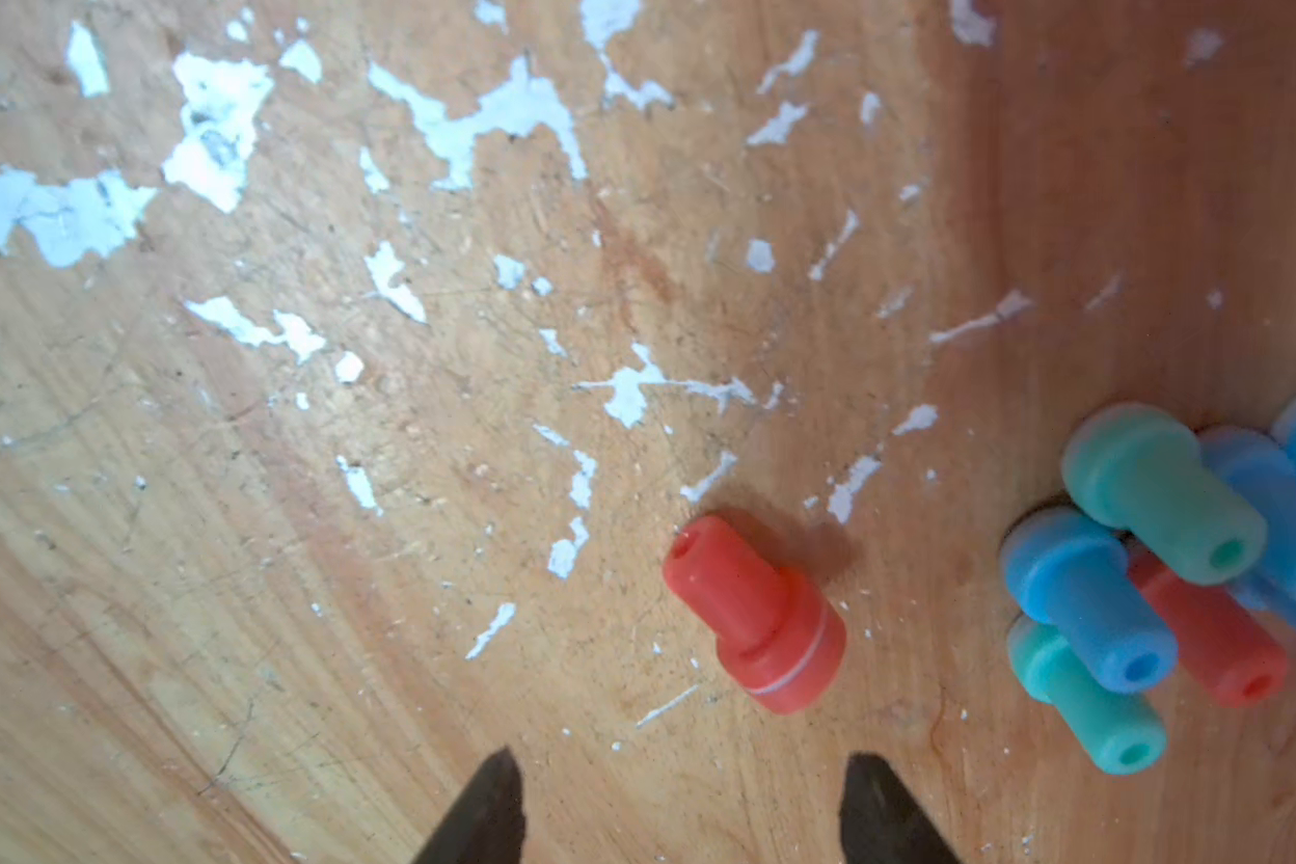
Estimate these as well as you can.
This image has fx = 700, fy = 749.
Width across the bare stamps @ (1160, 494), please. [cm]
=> 2.2 cm
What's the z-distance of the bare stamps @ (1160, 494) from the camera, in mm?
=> 139 mm
